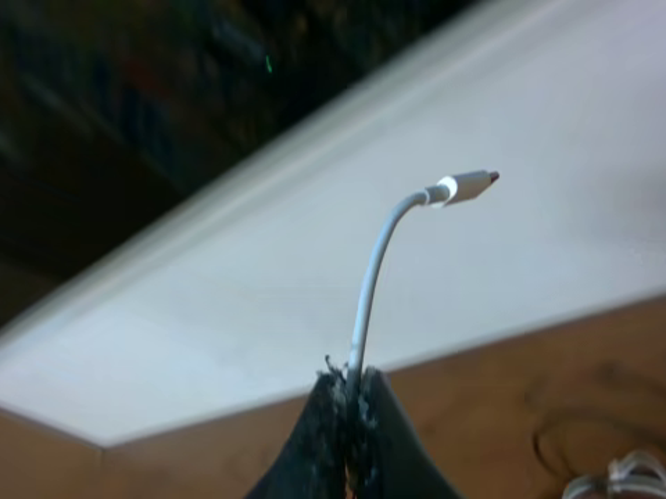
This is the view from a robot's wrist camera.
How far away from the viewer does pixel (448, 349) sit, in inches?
Approximately 25.1 inches
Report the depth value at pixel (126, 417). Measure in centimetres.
Approximately 98.3 centimetres
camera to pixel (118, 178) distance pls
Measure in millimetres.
Approximately 1498 millimetres
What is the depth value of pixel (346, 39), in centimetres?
Approximately 191.9 centimetres
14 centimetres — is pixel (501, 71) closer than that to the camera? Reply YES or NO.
NO
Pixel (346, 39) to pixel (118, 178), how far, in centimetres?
Approximately 109.8 centimetres
